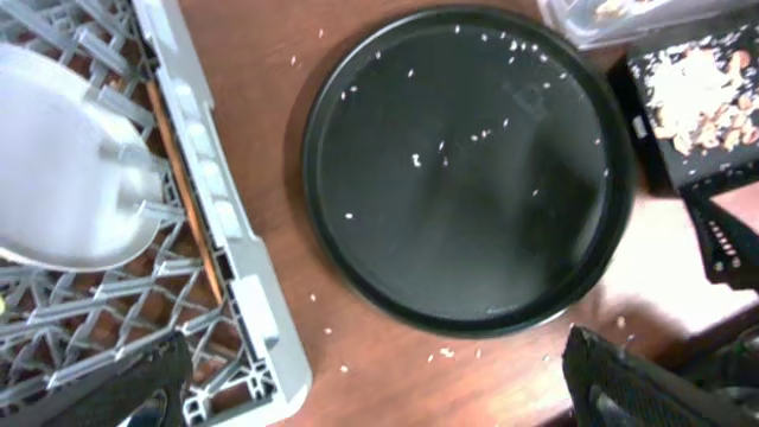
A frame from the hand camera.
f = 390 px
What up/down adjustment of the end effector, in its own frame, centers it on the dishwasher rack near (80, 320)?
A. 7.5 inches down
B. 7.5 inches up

A. 7.5 inches down

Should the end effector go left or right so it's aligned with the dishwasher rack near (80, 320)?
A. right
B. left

B. left

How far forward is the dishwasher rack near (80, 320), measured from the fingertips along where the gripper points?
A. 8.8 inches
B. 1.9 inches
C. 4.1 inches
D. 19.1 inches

A. 8.8 inches

